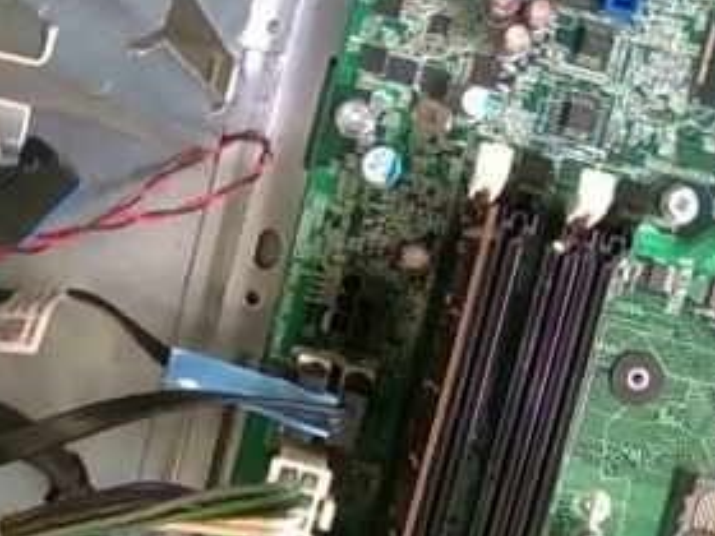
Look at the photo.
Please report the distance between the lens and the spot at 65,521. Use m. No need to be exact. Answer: It's 0.16 m away.
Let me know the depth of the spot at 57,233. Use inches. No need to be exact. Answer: That's 8 in.
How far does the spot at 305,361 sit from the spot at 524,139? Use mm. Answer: Roughly 67 mm.
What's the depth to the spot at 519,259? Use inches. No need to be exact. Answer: About 8 in from the camera.
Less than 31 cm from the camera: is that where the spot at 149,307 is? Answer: yes
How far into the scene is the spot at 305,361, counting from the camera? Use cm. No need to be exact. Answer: Roughly 21 cm from the viewpoint.
